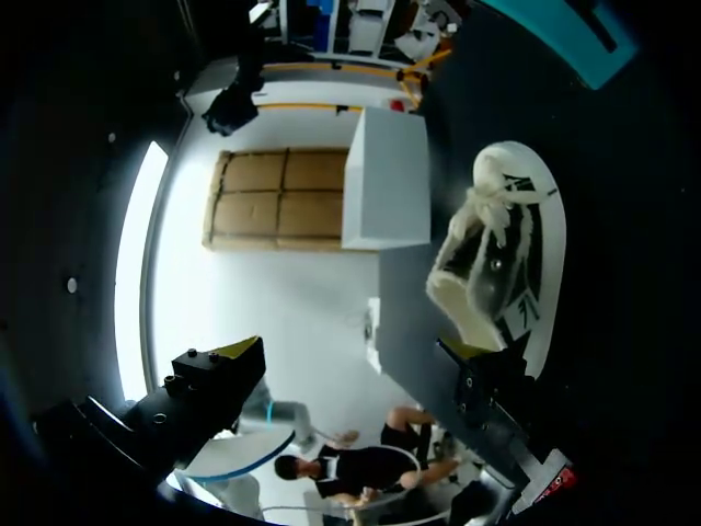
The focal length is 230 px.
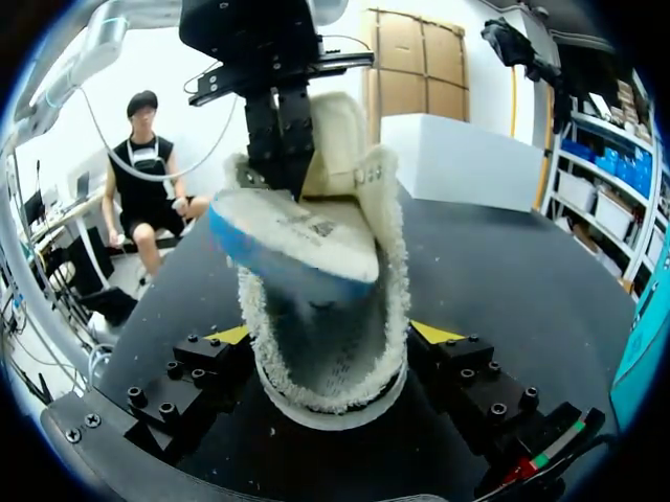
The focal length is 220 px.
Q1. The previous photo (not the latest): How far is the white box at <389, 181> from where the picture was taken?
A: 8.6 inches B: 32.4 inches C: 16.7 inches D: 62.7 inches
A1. C

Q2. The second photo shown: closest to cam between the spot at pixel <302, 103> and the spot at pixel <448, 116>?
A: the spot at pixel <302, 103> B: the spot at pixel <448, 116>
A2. A

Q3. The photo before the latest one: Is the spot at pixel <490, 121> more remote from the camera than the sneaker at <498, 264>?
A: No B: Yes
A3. B

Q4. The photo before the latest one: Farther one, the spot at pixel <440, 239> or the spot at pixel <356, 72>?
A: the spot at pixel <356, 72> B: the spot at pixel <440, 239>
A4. A

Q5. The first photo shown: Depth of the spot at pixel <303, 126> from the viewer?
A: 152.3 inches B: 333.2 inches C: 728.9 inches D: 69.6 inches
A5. D

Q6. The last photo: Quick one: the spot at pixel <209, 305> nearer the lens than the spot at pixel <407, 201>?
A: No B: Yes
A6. B

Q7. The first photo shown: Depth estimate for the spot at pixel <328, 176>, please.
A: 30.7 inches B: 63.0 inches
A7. B

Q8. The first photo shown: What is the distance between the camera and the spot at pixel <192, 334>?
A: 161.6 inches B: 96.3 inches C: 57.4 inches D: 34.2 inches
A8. C

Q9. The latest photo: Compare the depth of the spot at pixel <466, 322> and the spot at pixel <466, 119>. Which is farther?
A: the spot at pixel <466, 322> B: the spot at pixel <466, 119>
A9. B

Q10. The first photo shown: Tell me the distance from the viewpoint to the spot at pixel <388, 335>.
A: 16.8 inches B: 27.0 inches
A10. B

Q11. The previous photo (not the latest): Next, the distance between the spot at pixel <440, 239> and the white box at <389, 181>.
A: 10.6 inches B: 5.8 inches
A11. B

